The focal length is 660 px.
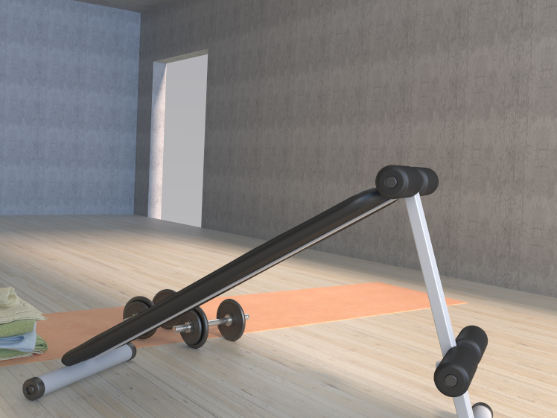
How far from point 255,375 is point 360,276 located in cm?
234

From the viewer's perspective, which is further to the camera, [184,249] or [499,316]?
[184,249]

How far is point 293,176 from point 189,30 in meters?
2.74

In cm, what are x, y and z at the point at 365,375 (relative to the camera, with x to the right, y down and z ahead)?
(31, 60, 238)

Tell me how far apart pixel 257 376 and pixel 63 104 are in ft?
22.9

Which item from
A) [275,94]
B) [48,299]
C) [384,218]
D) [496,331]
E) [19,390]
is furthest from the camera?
[275,94]

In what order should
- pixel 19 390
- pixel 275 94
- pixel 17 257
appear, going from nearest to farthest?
pixel 19 390 → pixel 17 257 → pixel 275 94

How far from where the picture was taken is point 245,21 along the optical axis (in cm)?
689

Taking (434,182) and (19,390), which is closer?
(434,182)

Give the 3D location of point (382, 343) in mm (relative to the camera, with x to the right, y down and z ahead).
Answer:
(442, 573, 2827)

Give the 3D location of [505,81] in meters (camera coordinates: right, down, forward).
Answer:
(1.51, -0.85, 4.36)

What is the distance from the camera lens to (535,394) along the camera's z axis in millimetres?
2254

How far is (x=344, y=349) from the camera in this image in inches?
107

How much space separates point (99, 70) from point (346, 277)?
5562mm

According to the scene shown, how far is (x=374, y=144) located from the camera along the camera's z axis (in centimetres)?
536

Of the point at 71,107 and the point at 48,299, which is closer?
the point at 48,299

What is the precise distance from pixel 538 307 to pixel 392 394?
192 cm

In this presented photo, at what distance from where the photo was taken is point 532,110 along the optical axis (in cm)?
421

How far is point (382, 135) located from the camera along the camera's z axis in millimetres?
5286

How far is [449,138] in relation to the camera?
4743 mm

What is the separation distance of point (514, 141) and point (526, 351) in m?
1.90

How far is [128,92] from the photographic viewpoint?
8976mm

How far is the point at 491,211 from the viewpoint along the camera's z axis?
4462 mm
